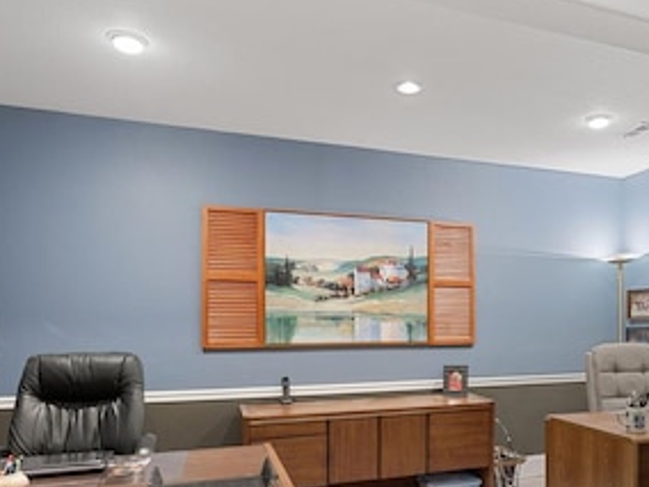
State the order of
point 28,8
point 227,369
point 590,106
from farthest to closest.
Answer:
point 227,369, point 590,106, point 28,8

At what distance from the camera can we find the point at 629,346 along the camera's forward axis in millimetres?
3602

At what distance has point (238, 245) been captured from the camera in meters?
4.22

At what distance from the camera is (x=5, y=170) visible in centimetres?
402

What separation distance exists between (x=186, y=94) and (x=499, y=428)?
3.27 metres

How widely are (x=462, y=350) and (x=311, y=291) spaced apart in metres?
1.31

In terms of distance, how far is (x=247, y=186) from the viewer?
14.1ft

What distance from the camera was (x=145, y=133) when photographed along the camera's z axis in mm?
4210

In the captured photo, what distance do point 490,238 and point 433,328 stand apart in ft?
2.98

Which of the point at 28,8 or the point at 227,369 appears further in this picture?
the point at 227,369

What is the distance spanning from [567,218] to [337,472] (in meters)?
2.95

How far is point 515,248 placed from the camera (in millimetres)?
4714

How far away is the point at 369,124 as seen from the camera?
13.1ft

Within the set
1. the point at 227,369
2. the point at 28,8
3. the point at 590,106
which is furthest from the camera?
the point at 227,369

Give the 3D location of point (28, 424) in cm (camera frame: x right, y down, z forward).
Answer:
(-138, 89, 296)

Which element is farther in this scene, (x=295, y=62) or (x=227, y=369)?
(x=227, y=369)

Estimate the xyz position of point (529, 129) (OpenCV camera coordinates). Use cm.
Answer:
(142, -77, 390)

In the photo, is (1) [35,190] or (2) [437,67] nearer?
(2) [437,67]

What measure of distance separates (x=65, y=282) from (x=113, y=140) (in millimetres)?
960

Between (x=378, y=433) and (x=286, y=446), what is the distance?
61cm

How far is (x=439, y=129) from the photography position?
13.2 feet

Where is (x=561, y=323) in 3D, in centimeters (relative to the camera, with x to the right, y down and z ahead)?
(207, 69, 471)

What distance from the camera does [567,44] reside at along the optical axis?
2724mm
